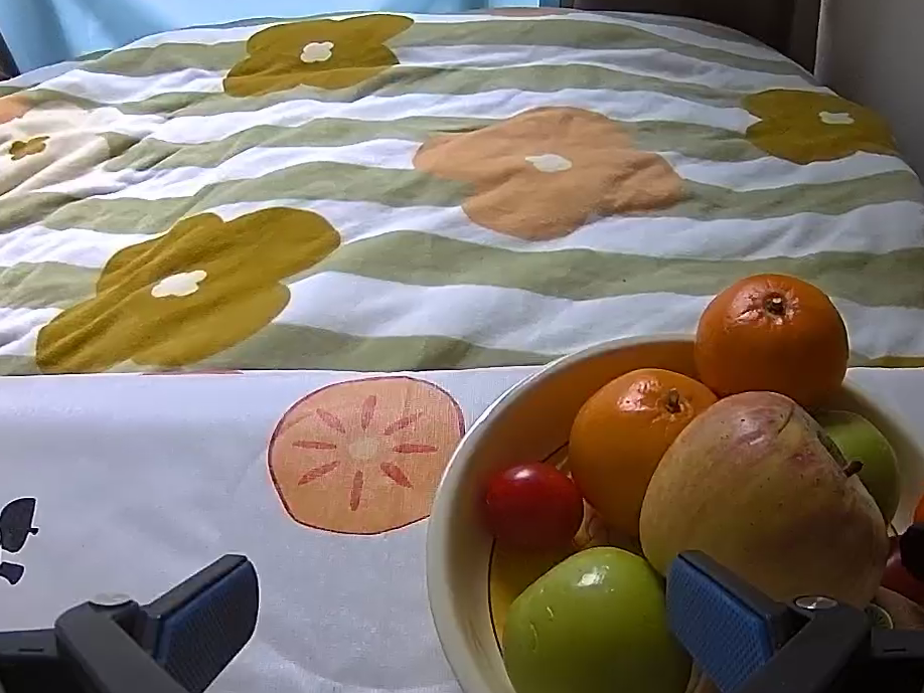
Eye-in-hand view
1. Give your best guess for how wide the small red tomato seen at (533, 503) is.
My estimate is 3.4 cm.
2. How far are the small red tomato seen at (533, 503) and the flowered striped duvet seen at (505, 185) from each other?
I'd say 58.1 cm.
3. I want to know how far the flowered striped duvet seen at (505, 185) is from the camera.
Close to 77.0 cm.
